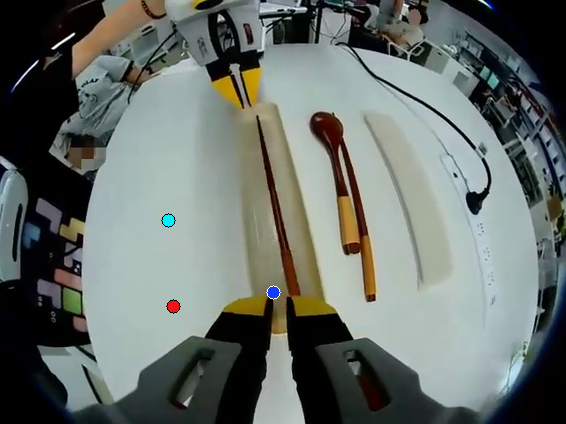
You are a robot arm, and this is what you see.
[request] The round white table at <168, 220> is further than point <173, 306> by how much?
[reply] 1.3 inches
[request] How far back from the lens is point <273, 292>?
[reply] 5.6 inches
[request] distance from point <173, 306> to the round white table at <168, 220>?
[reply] 3.5 inches
